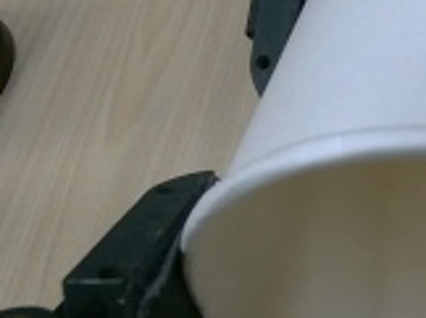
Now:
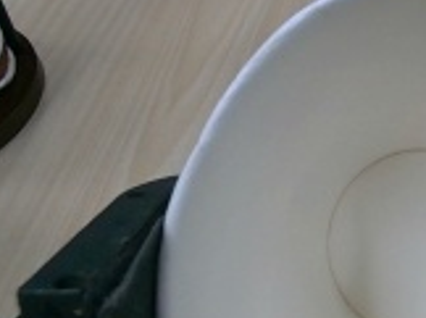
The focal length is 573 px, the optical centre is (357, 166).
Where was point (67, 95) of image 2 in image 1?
[38, 60]
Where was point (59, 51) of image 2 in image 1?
[27, 16]
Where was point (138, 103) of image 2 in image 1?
[110, 57]
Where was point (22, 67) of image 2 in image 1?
out of view
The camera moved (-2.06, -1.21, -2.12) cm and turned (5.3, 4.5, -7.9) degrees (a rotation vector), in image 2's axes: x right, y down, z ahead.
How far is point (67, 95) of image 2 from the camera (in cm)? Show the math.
Same point in image 1: (38, 60)
Lens distortion: small
Without the rotation = (38, 60) rotated by (-5.3, -4.5, 7.9) degrees = (-3, 63)
Disparity in x = -3 - 67 = -70 px
Pixels from centre = -3 - 357 = -360 px
Depth = (focal length * move right - pixels from centre * move ahead) / disparity = (573 * (-2.06) - (-360) * (-2.12)) / (-70) = (-1180.38 - 763.2) / (-70) = -1943.58 / (-70) = 27.8 cm
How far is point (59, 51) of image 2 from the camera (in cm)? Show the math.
Same point in image 1: (27, 16)
Lens distortion: small
Without the rotation = (27, 16) rotated by (-5.3, -4.5, 7.9) degrees = (-6, 18)
Disparity in x = -6 - 59 = -65 px
Pixels from centre = -6 - 357 = -363 px
Depth = (focal length * move right - pixels from centre * move ahead) / disparity = (573 * (-2.06) - (-363) * (-2.12)) / (-65) = (-1180.38 - 769.56) / (-65) = -1949.94 / (-65) = 30.0 cm
